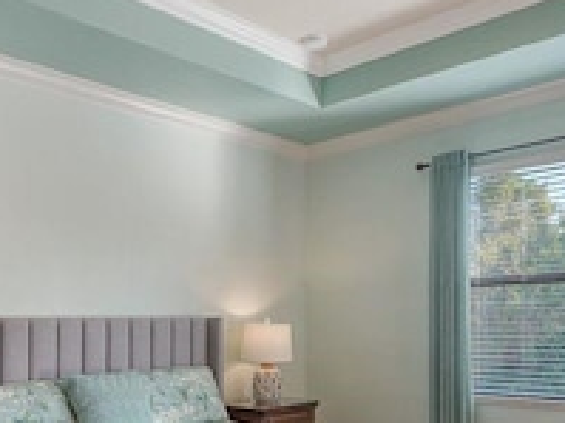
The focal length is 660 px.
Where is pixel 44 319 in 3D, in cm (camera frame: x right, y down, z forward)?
(-129, 59, 339)

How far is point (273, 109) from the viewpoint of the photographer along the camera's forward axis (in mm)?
4380

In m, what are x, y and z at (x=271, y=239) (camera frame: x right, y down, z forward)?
(-0.11, 0.26, 5.03)

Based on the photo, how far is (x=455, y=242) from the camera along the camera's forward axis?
4.39m

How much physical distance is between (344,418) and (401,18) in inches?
109

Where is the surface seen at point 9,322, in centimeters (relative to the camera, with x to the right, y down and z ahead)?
(-141, 58, 323)

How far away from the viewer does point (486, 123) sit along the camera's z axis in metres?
4.49

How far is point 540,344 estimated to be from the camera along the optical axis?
13.5 ft

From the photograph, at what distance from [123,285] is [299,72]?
1.72m

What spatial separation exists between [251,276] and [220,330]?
2.11ft

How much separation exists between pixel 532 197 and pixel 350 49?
1448mm

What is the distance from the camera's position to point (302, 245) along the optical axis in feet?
17.5

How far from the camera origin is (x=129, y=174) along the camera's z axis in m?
4.08

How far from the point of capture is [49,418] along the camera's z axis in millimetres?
2977

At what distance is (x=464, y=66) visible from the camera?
3.83m

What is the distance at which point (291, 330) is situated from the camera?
4.72m

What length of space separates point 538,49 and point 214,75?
167 centimetres

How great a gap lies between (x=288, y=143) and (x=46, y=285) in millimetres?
2333
